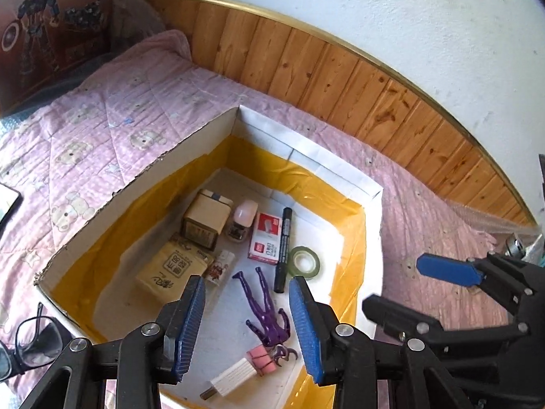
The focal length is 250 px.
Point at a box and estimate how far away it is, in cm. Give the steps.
Location: (206, 215)
Opposite edges: (187, 209), (224, 227)
Span in pixels = √((224 − 187)² + (227 − 209)²) = 41 px
True span ≈ 4.5 cm
Distance = focal length × true span / span in pixels = 250 × 4.5 / 41 = 27.4 cm
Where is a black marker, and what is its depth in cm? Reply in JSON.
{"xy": [287, 215], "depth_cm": 35.5}
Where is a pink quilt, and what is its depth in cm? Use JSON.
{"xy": [85, 144], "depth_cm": 34.6}
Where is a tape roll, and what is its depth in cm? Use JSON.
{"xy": [300, 251], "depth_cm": 32.9}
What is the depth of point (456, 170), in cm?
52.5
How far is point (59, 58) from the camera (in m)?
0.43
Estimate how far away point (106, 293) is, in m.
0.22
